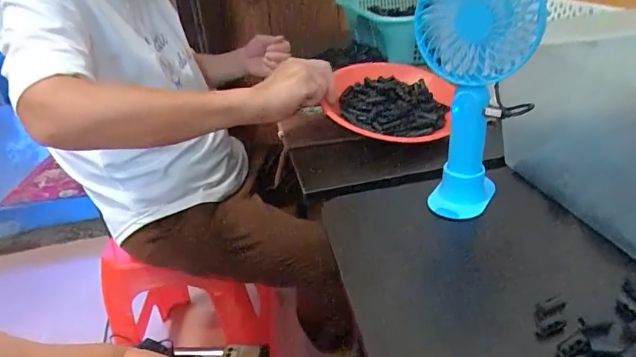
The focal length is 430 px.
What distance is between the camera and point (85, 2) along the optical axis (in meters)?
0.579

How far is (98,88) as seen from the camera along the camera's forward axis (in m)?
0.481

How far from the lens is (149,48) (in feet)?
2.432

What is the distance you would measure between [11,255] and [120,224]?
114.0cm

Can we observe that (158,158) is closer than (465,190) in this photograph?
No

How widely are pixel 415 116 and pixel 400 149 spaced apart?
0.092 metres

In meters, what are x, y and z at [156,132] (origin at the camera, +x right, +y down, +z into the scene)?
(-0.185, -0.052, 0.493)

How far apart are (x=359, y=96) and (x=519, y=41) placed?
0.890 ft

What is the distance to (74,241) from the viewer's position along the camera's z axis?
1.654 metres

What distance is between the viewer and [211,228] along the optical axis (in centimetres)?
78.5

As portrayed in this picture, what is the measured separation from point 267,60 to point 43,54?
0.423 meters

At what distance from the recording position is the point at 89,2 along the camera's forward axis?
0.589 m

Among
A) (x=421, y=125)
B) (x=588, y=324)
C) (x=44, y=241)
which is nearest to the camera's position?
(x=588, y=324)

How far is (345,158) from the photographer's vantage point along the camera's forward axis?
558mm

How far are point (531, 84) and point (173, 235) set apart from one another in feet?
2.054

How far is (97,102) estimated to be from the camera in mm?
474

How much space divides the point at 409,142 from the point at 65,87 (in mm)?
394

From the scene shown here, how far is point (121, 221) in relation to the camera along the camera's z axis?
0.773m

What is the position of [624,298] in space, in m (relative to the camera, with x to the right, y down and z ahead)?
(0.216, 0.085, 0.304)

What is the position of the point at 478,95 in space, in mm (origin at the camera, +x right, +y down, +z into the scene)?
(143, -74, 384)

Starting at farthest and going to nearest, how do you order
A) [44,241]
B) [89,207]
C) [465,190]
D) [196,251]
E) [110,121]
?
[89,207], [44,241], [196,251], [110,121], [465,190]

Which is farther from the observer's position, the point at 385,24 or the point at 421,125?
the point at 385,24

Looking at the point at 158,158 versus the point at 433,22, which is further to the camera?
the point at 158,158
